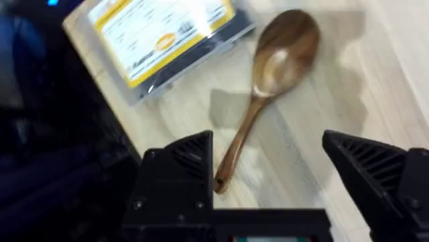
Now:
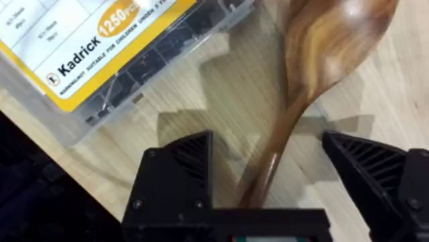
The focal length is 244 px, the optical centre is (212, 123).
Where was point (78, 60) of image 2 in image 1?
[143, 61]
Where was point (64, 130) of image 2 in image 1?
[128, 96]
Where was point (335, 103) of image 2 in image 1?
[286, 107]
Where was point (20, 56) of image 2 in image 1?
[117, 56]
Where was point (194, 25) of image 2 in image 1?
[201, 50]
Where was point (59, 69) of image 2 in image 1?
[133, 64]
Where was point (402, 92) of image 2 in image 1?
[331, 105]
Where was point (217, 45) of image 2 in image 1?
[218, 63]
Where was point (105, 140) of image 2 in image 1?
[148, 111]
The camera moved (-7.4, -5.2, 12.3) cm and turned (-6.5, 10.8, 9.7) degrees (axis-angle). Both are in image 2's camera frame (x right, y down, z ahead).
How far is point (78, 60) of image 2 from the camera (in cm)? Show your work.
Same point in image 1: (143, 61)
Lens distortion: small
Without the rotation = (143, 61) rotated by (6.5, -10.8, -9.7) degrees = (73, 43)
Shift in y = 43 - 60 = -17 px
Pixels from centre = 43 - 123 = -80 px
Depth = (focal length * move down - pixels from centre * move ahead) / shift = (244 * (-5.2) - (-80) * 12.3) / (-17) = (-1268.8 - (-984)) / (-17) = -284.8 / (-17) = 16.8 cm
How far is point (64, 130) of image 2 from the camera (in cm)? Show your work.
Same point in image 1: (128, 96)
Lens distortion: small
Without the rotation = (128, 96) rotated by (6.5, -10.8, -9.7) degrees = (64, 84)
Shift in y = 84 - 130 = -46 px
Pixels from centre = 84 - 123 = -39 px
Depth = (focal length * move down - pixels from centre * move ahead) / shift = (244 * (-5.2) - (-39) * 12.3) / (-46) = (-1268.8 - (-479.7)) / (-46) = -789.1 / (-46) = 17.2 cm
